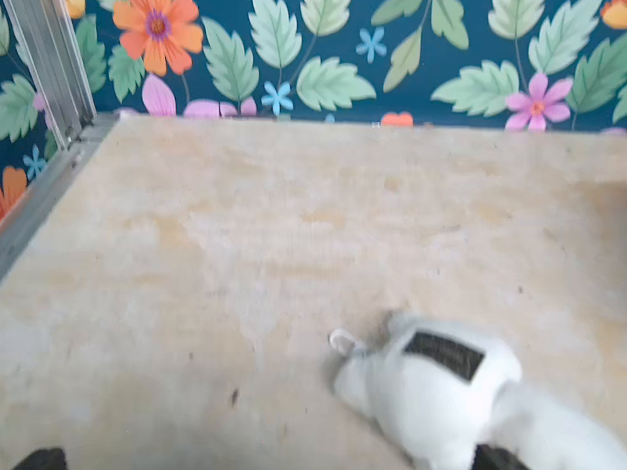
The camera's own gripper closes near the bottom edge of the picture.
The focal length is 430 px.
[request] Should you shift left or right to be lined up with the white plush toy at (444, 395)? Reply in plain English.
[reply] Looks like right.
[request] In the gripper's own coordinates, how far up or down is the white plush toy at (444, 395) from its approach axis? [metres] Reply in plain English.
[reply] Move the gripper 0.049 meters down.
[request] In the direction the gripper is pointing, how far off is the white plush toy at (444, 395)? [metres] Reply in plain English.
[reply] 0.064 meters forward.
